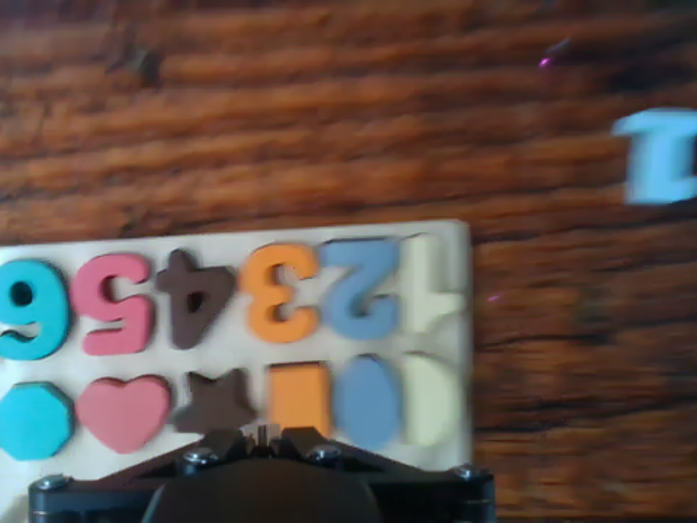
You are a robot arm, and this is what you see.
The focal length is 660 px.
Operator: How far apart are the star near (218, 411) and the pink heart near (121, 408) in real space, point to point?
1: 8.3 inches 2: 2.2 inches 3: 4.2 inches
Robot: 2: 2.2 inches
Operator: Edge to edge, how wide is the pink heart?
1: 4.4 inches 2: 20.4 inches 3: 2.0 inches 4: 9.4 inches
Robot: 3: 2.0 inches
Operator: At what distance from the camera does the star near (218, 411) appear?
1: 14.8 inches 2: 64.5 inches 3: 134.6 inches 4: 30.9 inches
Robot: 1: 14.8 inches
